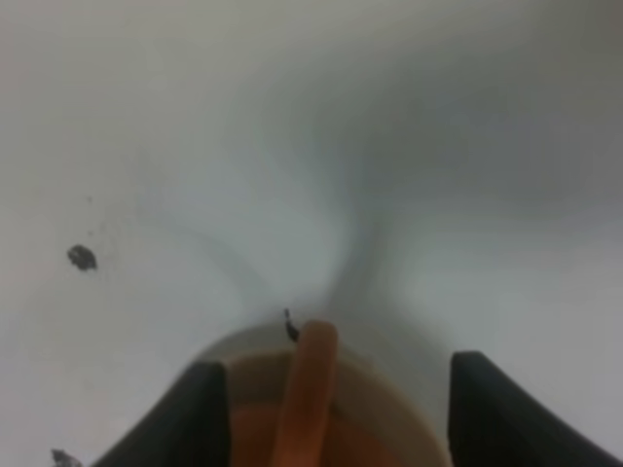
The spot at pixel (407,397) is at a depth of 0.192 m.
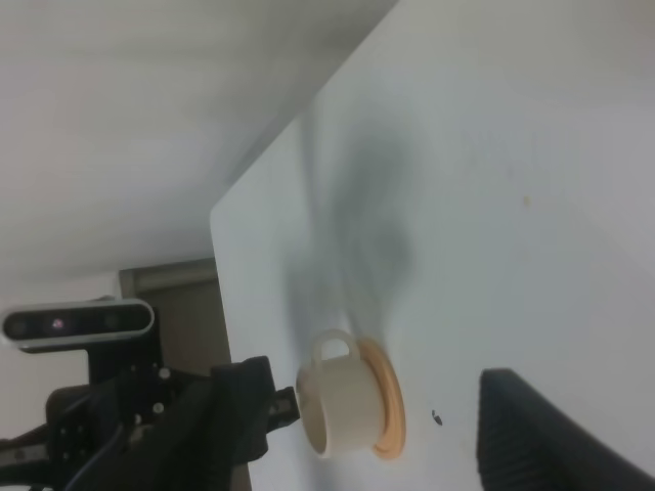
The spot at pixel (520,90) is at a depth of 0.240 m.
